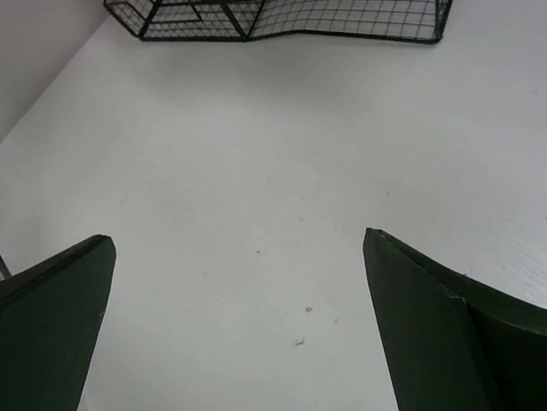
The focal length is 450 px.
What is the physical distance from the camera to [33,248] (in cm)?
53.0

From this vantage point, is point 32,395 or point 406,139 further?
point 406,139

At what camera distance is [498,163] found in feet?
1.159

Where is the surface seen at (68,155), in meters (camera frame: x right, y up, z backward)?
(-0.266, 0.064, -0.570)

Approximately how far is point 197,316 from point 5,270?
0.290 m

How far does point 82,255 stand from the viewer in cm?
12.1

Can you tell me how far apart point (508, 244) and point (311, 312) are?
0.508 ft

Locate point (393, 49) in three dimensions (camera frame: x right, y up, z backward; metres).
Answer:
(0.116, 0.150, -0.431)

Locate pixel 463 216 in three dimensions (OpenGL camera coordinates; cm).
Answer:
(14.5, -0.8, -35.0)

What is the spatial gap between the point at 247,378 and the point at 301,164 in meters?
0.192

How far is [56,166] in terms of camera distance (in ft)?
1.881

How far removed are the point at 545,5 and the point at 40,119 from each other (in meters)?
0.623

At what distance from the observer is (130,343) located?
0.426 metres

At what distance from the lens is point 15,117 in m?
0.655

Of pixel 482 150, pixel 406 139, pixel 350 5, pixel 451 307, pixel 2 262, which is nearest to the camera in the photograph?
pixel 451 307

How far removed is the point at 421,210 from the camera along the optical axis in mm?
364

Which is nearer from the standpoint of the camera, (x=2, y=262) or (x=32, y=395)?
(x=32, y=395)

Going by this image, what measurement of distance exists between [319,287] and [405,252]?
0.260m

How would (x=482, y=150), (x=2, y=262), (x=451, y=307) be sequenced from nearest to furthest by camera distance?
(x=451, y=307) → (x=482, y=150) → (x=2, y=262)

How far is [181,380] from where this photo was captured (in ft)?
1.282

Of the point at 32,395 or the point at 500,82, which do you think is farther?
the point at 500,82

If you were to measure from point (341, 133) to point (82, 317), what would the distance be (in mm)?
336

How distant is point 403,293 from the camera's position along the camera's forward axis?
0.373 ft
